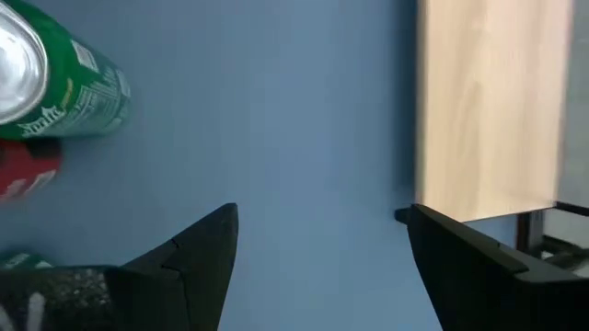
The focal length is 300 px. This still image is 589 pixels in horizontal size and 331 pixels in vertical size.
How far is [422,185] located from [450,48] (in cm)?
13.6

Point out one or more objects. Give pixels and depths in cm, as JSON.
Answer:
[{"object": "light-wood shelf board", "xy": [487, 105], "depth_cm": 31.0}, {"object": "green can", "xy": [68, 97], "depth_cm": 14.0}]

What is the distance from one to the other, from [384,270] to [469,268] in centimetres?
28.8

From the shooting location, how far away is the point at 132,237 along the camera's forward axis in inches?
9.88

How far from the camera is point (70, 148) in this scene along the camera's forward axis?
0.230m

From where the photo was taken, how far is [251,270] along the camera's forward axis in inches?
11.41

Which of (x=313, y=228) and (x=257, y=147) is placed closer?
(x=257, y=147)

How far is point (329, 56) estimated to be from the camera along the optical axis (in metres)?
0.291

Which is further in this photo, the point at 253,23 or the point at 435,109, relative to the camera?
the point at 435,109

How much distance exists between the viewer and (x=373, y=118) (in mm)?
312

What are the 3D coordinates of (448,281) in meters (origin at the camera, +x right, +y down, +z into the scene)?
(0.041, 0.032, 0.082)

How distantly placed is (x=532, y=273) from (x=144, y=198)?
26.0 cm

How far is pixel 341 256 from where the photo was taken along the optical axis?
32.0cm

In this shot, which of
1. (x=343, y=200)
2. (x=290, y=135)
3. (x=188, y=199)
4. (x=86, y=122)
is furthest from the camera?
(x=343, y=200)

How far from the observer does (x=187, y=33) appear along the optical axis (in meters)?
0.249

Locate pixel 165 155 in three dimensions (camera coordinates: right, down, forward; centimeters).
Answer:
(-11.3, -1.0, 25.3)

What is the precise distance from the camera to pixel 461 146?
12.05 inches

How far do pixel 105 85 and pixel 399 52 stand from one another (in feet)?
0.893
